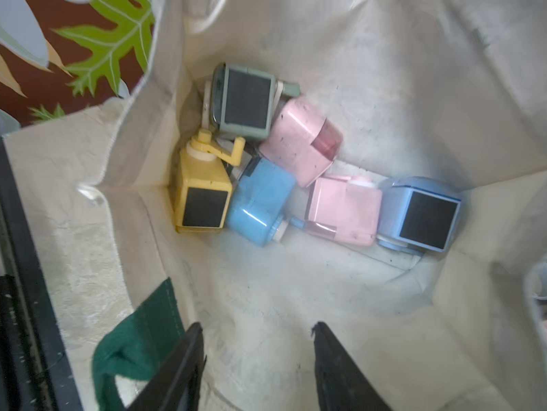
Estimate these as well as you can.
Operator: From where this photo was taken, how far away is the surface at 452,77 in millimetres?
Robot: 166 mm.
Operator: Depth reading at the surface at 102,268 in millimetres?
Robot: 246 mm.
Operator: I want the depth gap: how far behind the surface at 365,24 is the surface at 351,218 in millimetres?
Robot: 72 mm.
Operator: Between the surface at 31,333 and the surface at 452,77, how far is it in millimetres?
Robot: 416 mm.
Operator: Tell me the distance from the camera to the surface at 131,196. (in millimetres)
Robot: 124 mm.
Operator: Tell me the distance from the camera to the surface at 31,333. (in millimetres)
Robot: 211 mm.
